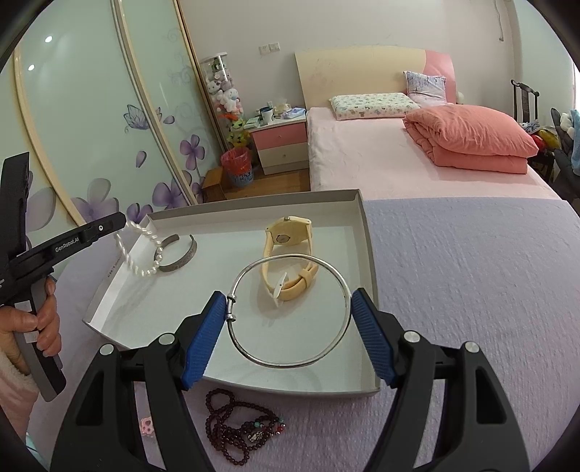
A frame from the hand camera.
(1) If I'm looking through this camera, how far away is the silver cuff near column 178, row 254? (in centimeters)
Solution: ~27.6 cm.
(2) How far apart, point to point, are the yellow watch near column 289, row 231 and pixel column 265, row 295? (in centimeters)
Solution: ~6.7 cm.
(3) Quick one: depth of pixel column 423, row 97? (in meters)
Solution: ~1.349 m.
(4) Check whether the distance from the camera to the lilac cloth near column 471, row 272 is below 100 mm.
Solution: Nope.
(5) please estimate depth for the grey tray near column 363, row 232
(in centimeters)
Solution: ~21.6 cm.
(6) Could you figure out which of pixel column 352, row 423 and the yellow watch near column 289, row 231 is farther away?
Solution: The yellow watch near column 289, row 231.
